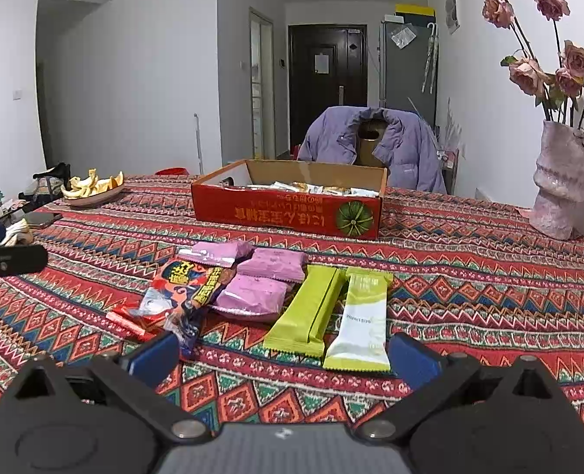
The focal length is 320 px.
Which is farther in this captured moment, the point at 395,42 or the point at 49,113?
the point at 49,113

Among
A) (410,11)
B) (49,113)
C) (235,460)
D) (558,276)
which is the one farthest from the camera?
(49,113)

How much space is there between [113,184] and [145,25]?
293.2cm

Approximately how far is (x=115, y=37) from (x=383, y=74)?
2819mm

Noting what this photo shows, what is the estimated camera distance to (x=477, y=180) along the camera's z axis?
4.758 feet

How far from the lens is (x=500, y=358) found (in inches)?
9.78

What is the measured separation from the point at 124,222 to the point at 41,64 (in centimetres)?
461.0

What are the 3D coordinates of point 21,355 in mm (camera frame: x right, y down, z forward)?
(-292, 122, 239)

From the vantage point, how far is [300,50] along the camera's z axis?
4.28 m

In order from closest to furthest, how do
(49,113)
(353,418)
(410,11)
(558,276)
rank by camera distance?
(353,418), (558,276), (410,11), (49,113)

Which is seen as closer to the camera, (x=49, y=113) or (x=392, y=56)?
(x=392, y=56)

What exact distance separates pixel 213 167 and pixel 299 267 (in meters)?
2.88

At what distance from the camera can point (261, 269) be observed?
355 millimetres

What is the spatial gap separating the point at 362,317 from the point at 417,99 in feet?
9.74

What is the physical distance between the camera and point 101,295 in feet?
1.14

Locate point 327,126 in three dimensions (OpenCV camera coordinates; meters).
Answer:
(0.156, -0.480, 1.344)

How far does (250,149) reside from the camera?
3634 mm

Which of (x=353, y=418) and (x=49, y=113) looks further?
(x=49, y=113)

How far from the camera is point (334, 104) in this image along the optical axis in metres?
4.53

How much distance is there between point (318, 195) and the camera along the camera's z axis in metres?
0.48

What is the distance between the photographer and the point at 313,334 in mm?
273

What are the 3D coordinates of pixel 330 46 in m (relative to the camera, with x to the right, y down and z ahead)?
(0.571, -2.828, 4.153)

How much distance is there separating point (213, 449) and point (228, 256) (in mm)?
328
